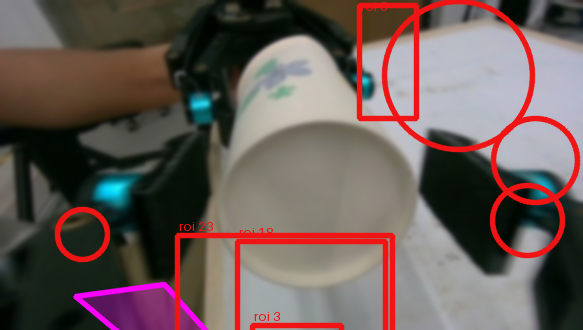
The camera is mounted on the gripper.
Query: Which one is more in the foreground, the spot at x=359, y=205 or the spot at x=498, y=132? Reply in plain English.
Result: Should be the spot at x=359, y=205.
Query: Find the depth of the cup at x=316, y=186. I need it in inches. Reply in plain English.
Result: Depth: 2.9 inches.
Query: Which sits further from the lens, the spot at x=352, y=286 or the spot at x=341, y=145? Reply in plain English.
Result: The farther one is the spot at x=352, y=286.
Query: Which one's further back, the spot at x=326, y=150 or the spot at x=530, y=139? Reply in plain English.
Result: The spot at x=530, y=139 is further.
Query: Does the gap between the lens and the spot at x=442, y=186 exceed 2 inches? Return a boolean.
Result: True
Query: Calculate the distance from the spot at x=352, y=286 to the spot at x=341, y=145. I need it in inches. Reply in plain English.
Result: ~6.3 inches
